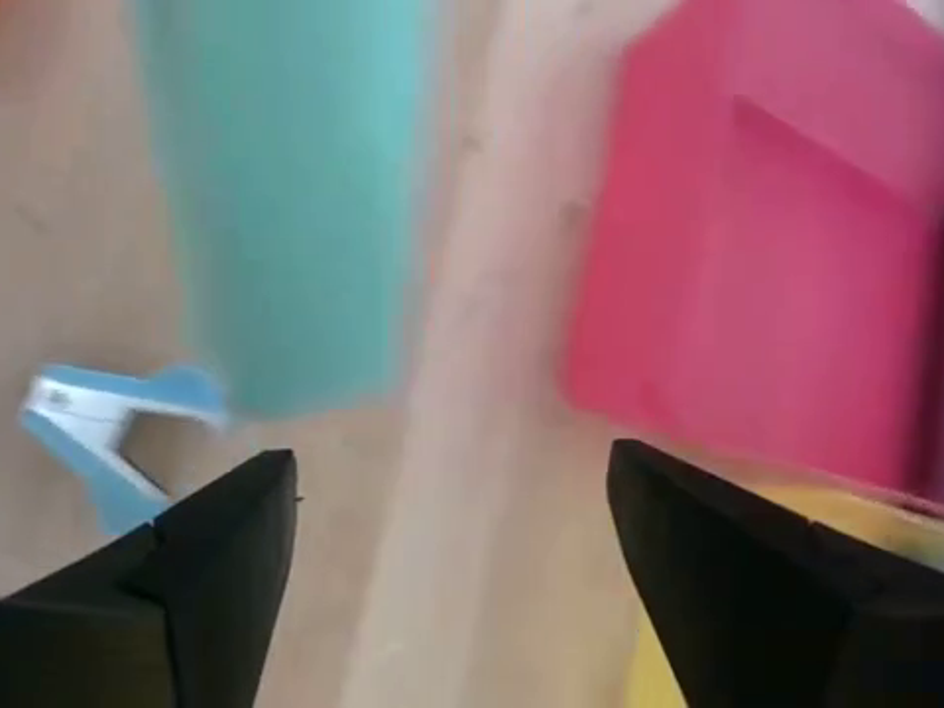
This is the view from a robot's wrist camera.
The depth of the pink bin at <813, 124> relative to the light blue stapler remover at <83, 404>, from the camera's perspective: farther.
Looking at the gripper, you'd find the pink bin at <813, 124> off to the right in this shot.
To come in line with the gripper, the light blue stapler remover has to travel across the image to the right.
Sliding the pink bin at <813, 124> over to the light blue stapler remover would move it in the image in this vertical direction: down.
